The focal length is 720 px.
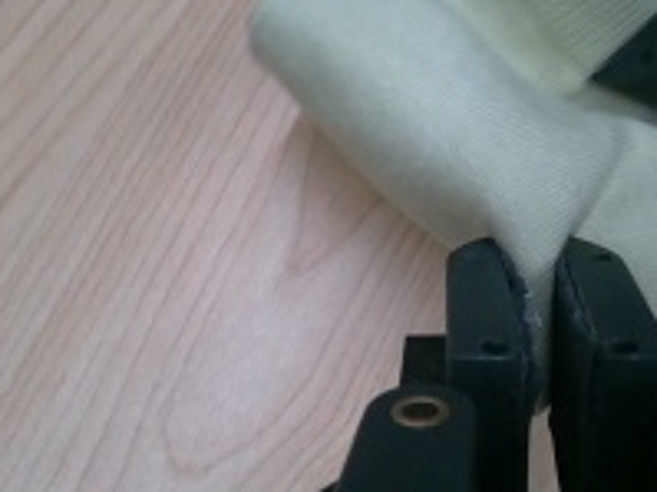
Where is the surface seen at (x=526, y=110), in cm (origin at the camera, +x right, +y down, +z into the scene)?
(2.6, -1.8, 9.1)

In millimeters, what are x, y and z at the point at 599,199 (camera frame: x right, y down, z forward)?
(36, -6, 90)

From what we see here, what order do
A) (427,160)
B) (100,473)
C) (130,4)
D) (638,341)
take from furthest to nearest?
1. (130,4)
2. (100,473)
3. (427,160)
4. (638,341)

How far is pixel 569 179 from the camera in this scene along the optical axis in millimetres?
88

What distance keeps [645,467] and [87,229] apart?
0.379ft

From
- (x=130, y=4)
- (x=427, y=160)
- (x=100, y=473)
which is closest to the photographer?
(x=427, y=160)

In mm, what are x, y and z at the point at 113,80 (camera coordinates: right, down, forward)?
(-42, -33, 156)

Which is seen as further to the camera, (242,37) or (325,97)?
(242,37)

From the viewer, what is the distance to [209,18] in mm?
158

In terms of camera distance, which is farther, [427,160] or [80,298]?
[80,298]

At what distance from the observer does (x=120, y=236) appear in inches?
5.82

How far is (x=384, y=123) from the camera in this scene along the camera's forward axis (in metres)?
0.095

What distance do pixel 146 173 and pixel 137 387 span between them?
4.2cm

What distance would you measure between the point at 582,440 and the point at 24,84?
0.438 ft

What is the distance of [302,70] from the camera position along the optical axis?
3.96 inches

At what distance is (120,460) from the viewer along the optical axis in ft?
0.453

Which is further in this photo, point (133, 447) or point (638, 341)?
point (133, 447)

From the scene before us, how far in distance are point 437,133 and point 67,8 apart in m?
0.102

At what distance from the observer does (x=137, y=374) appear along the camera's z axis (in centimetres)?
14.1

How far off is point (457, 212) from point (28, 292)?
9.1cm

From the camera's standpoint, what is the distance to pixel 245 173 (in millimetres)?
149

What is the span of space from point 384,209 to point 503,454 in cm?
8.3

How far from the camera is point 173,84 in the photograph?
15.5cm
